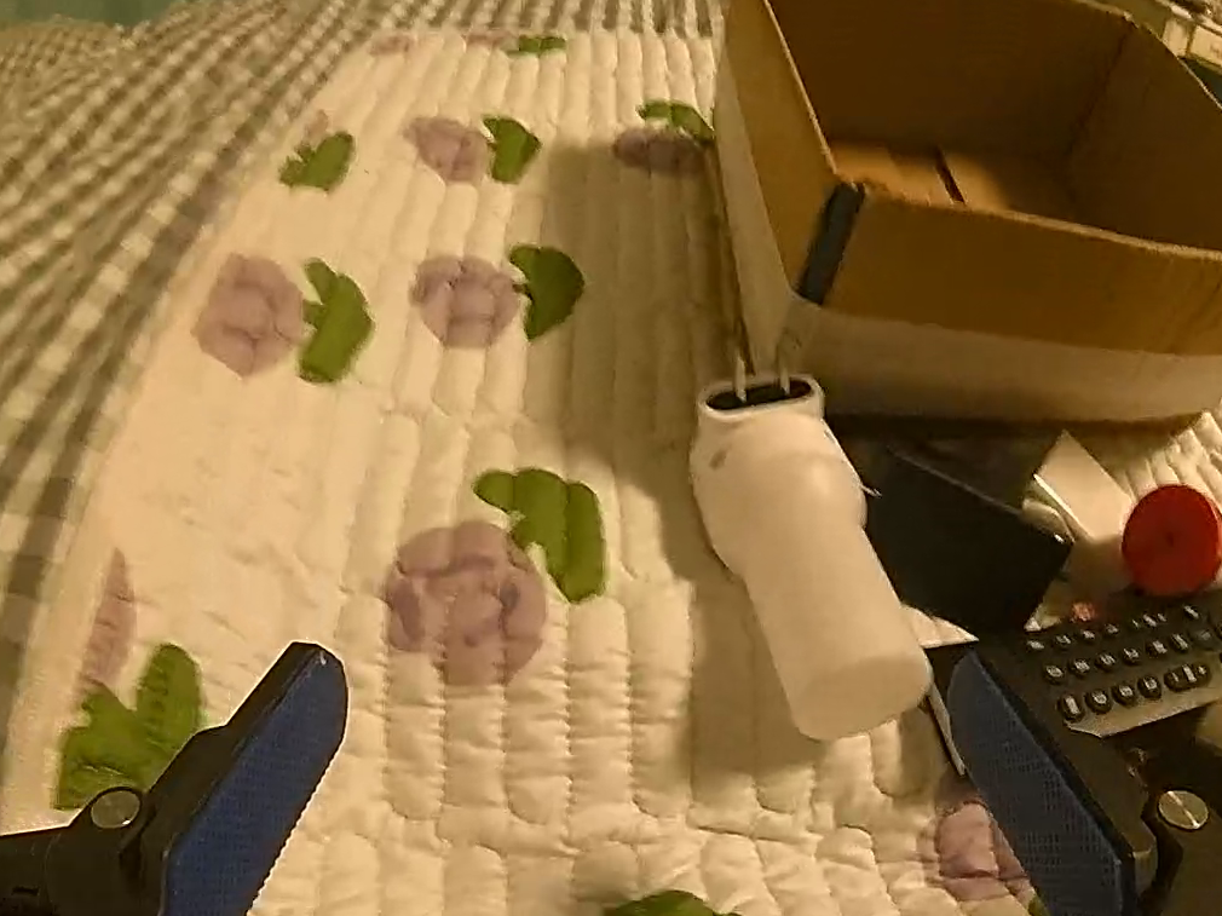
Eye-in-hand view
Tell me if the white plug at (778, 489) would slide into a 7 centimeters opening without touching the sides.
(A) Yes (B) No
A

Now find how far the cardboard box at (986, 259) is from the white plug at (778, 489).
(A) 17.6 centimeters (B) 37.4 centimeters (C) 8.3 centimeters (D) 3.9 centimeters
C

